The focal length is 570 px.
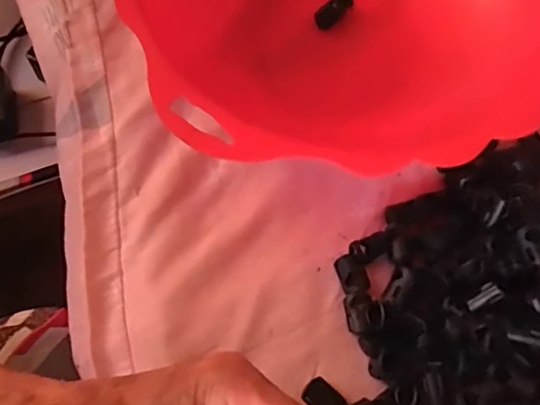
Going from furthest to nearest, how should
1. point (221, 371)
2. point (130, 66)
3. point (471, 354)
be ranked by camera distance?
point (130, 66) → point (471, 354) → point (221, 371)

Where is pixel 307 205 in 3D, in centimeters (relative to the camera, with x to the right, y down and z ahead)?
(2.0, 0.1, 31.9)

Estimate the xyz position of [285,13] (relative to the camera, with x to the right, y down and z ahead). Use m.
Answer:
(0.010, -0.122, 0.363)

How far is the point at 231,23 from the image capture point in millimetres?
348

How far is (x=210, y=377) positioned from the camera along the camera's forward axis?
8.50 inches

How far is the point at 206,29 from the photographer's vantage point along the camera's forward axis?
1.102ft

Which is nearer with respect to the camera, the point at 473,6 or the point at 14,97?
the point at 473,6

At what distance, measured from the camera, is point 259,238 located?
1.009ft

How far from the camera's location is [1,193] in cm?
63.6

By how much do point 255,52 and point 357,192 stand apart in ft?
0.356

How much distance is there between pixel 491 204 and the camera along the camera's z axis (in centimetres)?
29.8

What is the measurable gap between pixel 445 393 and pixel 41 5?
1.092 feet

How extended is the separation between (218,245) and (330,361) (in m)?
0.083

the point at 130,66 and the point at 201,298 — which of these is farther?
the point at 130,66

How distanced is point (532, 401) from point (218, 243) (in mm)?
162

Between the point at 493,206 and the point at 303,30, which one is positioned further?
the point at 303,30

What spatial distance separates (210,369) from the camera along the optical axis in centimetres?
21.7

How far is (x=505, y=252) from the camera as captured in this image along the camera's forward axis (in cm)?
28.7

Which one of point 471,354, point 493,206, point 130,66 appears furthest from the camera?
point 130,66

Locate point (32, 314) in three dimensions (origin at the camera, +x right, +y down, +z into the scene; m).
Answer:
(-0.187, 0.088, 0.434)

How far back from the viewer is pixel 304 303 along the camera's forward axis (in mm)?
292

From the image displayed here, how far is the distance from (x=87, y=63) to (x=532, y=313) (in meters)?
0.282

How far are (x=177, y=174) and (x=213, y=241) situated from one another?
0.149 ft
